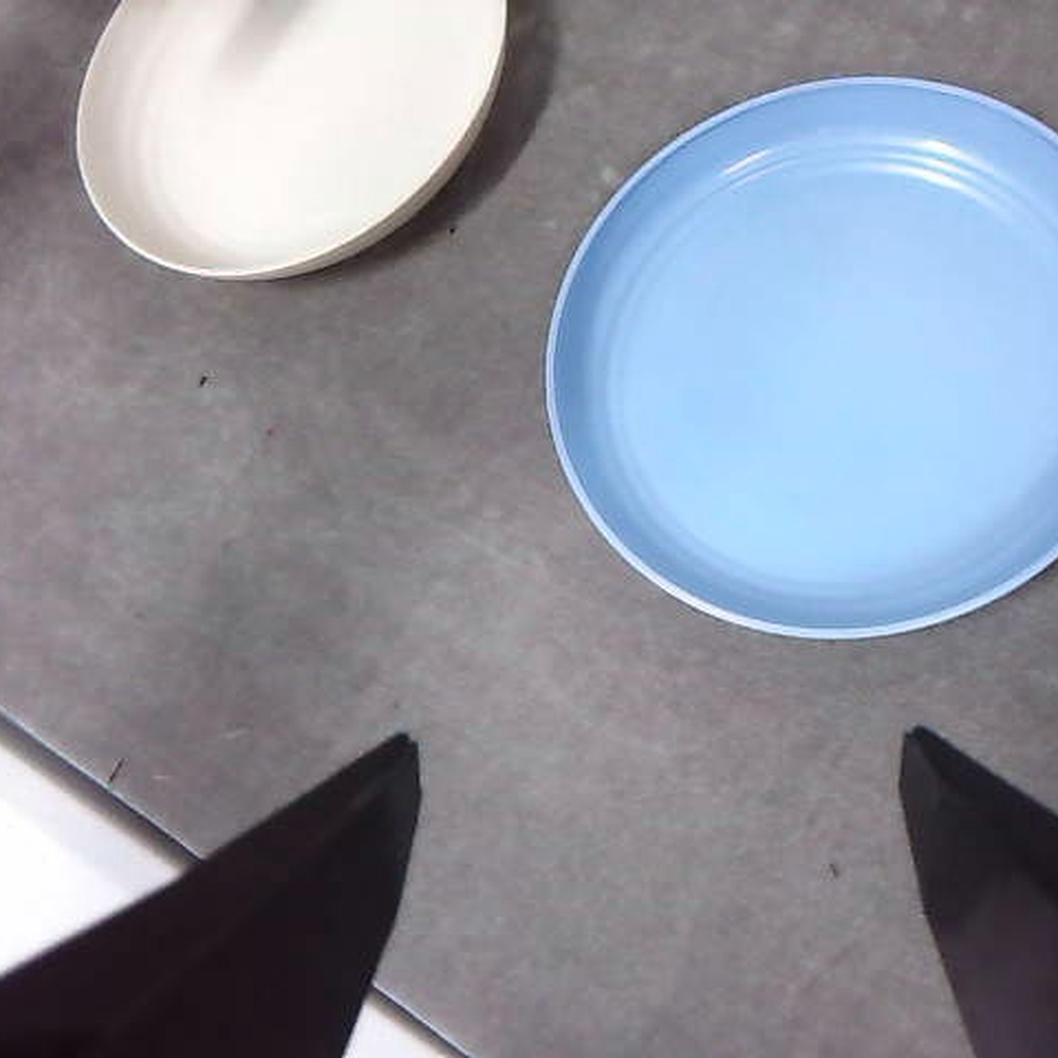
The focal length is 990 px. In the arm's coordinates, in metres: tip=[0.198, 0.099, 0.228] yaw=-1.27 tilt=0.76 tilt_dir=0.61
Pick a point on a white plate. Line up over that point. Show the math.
White plate: at (289, 124)
Where the gripper would land: (837, 841)
Gap right in the picture: about -0.218 m
Gap up in the picture: about 0.296 m
Picture right, in the arm's axes = (cos(yaw), sin(yaw)) = (cos(-1.27), sin(-1.27)) = (0.296, -0.955)
Picture up, in the arm's axes = (-sin(yaw), cos(yaw)) = (0.955, 0.296)
Move = gap right * picture right + gap up * picture up = -0.218 * (0.296, -0.955) + 0.296 * (0.955, 0.296) = (0.218, 0.296) m
Goal = tip + move = (0.198, 0.099) + (0.218, 0.296) = (0.416, 0.395) m
Length of the move = sqrt(0.218^2 + 0.296^2) = 0.368 m
Lined up to begin with (within 0.02 m)? 0.368 >= 0.02, so no
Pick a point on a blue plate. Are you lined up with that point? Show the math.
Blue plate: at (858, 353)
Where the gripper would land: (837, 841)
Gap right in the picture: about 0.017 m
Gap up in the picture: about 0.163 m
Picture right, in the arm's axes = (cos(yaw), sin(yaw)) = (cos(-1.27), sin(-1.27)) = (0.296, -0.955)
Picture up, in the arm's axes = (-sin(yaw), cos(yaw)) = (0.955, 0.296)
Move = gap right * picture right + gap up * picture up = 0.017 * (0.296, -0.955) + 0.163 * (0.955, 0.296) = (0.161, 0.032) m
Goal = tip + move = (0.198, 0.099) + (0.161, 0.032) = (0.359, 0.131) m
Length of the move = sqrt(0.161^2 + 0.032^2) = 0.164 m
Lined up (within 0.02 m)? 0.164 >= 0.02, so no
